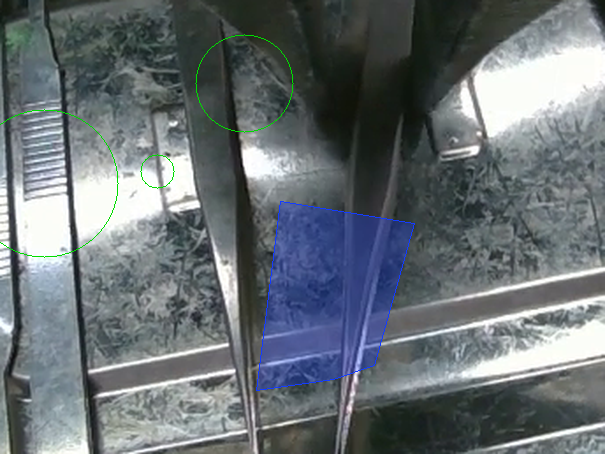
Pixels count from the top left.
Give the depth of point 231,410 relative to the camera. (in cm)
13.9
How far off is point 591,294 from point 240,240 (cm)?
7.4
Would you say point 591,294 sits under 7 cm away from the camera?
No.
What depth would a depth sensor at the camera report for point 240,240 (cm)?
14.7
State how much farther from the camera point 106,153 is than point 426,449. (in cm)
2.0
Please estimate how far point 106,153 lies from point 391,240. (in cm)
6.6
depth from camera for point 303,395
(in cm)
13.9
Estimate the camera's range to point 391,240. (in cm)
14.5
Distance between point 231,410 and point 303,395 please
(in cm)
1.5
